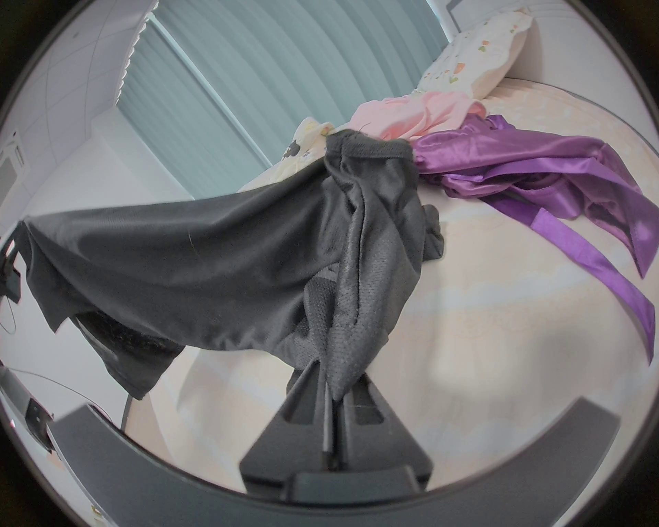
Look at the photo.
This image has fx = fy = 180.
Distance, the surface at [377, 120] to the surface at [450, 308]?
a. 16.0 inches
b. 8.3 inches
b
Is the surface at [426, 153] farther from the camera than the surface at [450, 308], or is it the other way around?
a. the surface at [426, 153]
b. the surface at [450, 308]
a
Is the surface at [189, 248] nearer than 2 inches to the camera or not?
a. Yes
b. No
b
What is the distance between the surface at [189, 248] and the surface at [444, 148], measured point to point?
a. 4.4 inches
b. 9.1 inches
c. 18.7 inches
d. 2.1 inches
b
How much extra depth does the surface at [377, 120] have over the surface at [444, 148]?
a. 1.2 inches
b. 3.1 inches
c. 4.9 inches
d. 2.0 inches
d
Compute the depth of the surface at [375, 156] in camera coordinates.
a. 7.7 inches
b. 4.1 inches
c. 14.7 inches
b
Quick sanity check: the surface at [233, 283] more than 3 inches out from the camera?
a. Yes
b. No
a
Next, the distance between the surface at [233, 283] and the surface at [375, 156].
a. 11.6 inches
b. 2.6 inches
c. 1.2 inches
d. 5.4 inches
d
